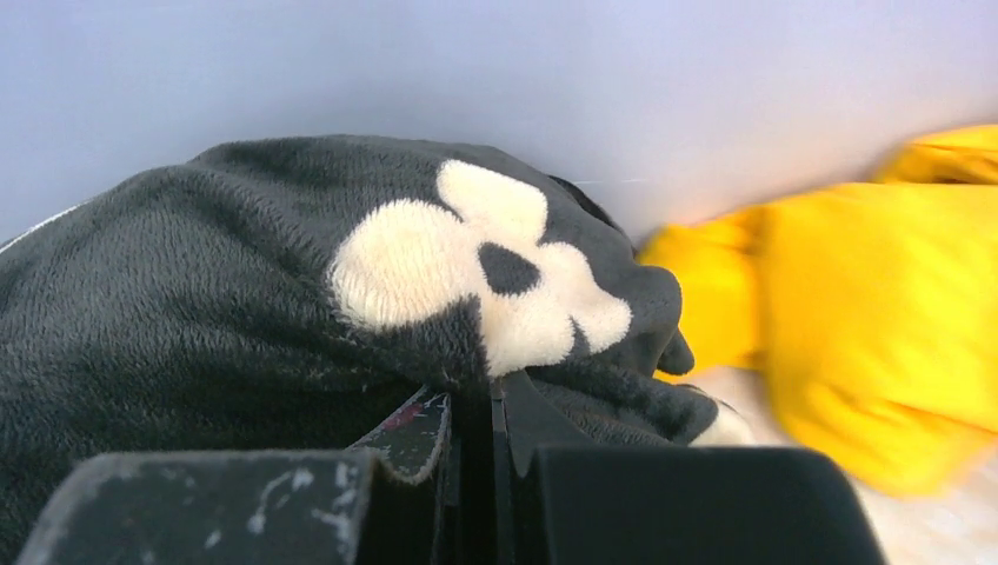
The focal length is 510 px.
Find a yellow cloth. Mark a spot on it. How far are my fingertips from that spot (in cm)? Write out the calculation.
Where the fingertips would meet: pixel (485, 356), depth ≈ 14.9 cm
Yellow cloth: pixel (896, 319), depth ≈ 31.2 cm
Ahead = object depth − fingertip depth = 31.2 − 14.9 = 16.3 cm
Right of the fingertips ≈ 25.0 cm
Down from the fingertips ≈ 0.0 cm
Total distance = √(ahead² + right² + down²) = √(16.3² + 25.0² + 0.0²) = 29.8 cm
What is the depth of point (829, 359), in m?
0.33
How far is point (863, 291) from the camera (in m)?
0.32
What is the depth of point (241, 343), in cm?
11.3
